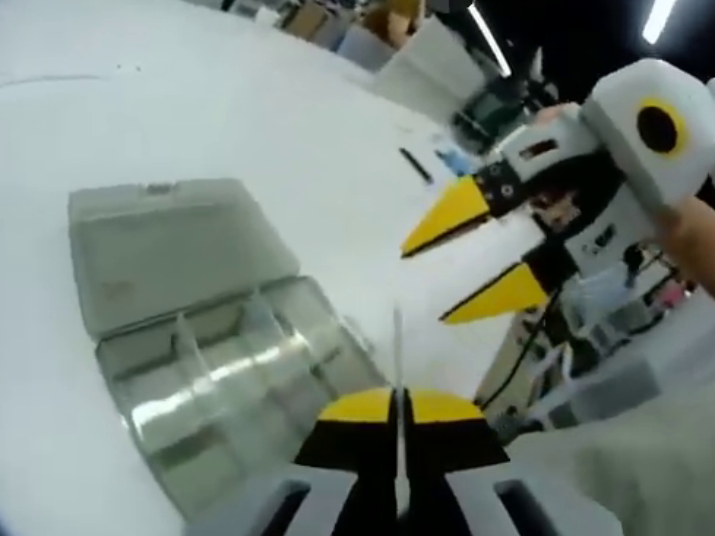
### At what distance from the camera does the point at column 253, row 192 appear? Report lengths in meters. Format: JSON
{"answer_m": 0.32}

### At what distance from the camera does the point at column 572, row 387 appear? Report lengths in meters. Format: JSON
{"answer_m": 0.97}

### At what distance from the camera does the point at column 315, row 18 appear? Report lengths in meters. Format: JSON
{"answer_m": 2.83}

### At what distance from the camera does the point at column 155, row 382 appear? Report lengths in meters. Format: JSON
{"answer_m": 0.16}

